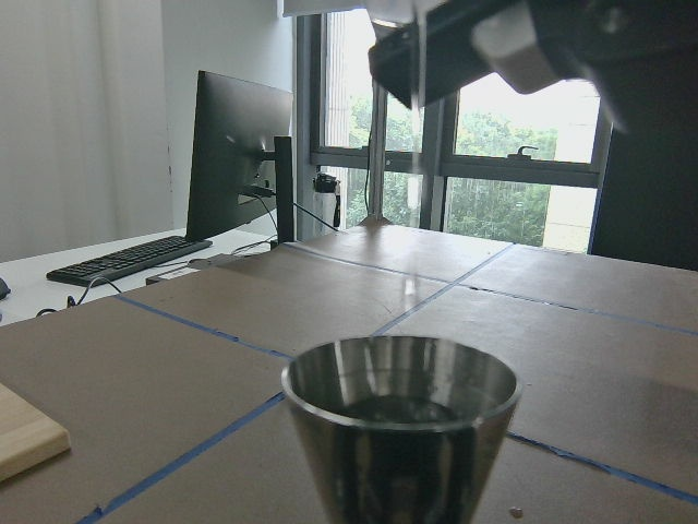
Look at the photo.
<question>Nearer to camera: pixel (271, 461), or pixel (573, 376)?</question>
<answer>Pixel (271, 461).</answer>
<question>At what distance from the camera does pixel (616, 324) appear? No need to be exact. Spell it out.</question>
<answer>Seven hundred forty-three millimetres.</answer>
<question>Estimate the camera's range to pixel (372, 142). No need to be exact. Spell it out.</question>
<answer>One thousand three hundred fifty-six millimetres.</answer>
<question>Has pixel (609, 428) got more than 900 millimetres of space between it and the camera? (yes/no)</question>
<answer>No.</answer>
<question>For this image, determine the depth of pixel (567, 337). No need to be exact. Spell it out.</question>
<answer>Six hundred eighty-nine millimetres.</answer>
